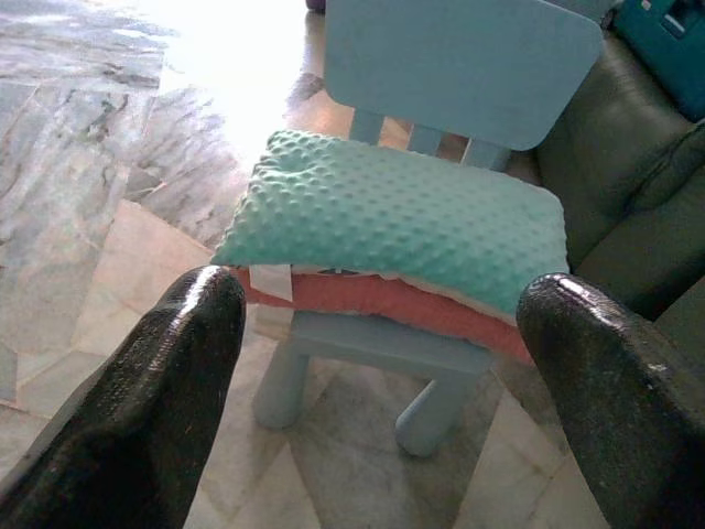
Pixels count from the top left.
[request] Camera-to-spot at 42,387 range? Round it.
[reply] The spot at 42,387 sits about 77 cm away.
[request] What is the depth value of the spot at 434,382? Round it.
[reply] 70 cm or so.
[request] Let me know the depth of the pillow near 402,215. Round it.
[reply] 53 cm.
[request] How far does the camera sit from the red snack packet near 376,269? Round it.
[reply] I can't see the red snack packet here.
